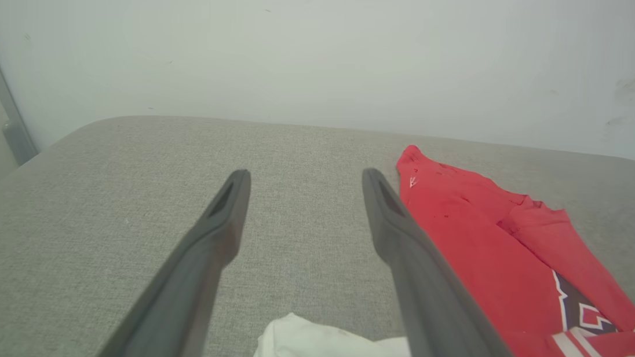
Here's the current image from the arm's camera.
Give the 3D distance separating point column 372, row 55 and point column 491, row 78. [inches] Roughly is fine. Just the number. 11
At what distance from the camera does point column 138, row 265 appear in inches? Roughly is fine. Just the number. 9
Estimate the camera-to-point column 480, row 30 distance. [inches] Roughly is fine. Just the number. 21
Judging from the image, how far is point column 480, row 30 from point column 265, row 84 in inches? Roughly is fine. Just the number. 18
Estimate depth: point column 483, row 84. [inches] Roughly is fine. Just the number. 24
